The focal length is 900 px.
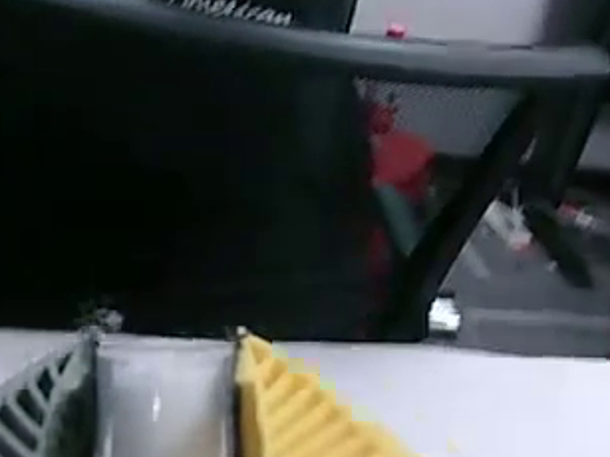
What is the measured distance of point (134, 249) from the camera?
28.49 inches

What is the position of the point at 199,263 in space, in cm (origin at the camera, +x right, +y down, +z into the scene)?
(-8.6, 2.9, 73.8)

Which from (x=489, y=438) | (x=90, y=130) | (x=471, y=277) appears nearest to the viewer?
(x=489, y=438)

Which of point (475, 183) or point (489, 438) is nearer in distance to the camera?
point (489, 438)

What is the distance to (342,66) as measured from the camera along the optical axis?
21.55 inches

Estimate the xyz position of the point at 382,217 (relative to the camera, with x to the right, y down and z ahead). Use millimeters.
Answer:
(67, -10, 797)

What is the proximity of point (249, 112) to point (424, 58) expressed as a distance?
0.541ft

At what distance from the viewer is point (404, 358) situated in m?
0.564

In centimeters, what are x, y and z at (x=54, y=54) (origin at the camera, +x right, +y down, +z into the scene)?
(-17.4, -12.1, 60.5)

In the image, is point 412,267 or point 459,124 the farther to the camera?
point 412,267

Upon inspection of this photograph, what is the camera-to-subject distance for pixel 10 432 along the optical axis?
0.098 metres

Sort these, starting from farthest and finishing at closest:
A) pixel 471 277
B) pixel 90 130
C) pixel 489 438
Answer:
pixel 471 277, pixel 90 130, pixel 489 438

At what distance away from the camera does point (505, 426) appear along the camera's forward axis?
1.751 feet

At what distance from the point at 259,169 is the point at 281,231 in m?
0.064

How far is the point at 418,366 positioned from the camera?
560mm

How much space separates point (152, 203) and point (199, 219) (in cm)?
4.1

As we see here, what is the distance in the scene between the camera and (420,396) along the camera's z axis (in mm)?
538

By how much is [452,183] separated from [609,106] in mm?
1836

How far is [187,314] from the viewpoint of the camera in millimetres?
757

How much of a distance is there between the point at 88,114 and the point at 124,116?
0.026 m

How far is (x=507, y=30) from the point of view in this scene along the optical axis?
2440mm

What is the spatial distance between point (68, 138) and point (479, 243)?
69.24 inches

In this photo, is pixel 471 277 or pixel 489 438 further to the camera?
pixel 471 277
